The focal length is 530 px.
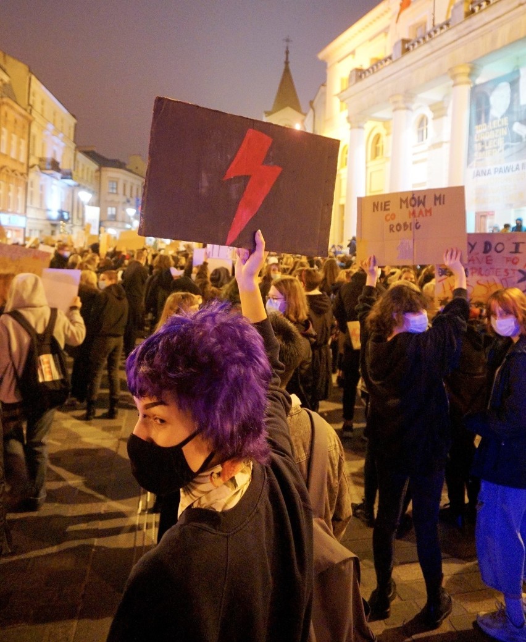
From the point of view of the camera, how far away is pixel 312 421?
6.56 feet

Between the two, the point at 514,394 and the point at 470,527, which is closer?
the point at 514,394

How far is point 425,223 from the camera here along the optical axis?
4309mm

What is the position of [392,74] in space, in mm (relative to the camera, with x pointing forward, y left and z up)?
(28875, -7133, 13521)

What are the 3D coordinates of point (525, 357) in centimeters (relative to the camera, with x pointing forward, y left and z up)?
(294, -147, -20)

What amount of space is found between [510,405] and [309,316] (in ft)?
8.57

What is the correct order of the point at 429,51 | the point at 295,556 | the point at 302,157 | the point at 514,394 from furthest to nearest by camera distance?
the point at 429,51 → the point at 514,394 → the point at 302,157 → the point at 295,556

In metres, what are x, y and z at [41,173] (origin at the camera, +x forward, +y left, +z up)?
(50.75, 21.41, 14.24)

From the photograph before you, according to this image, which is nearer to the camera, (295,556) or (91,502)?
(295,556)

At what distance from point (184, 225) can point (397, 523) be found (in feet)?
7.32

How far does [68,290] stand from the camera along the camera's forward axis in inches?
210

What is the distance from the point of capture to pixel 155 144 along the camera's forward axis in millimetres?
2021

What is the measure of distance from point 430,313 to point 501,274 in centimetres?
70

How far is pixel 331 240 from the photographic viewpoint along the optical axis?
41.9 meters

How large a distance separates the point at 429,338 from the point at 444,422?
514mm

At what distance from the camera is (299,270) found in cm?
626

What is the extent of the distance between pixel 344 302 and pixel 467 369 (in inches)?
94.4

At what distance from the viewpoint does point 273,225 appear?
2240 mm

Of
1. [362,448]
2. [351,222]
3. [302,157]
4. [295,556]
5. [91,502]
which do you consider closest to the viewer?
[295,556]

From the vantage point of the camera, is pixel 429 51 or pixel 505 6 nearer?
pixel 505 6

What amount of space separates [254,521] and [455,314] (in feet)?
7.49

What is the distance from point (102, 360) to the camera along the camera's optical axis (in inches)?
269

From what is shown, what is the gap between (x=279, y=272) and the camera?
927cm
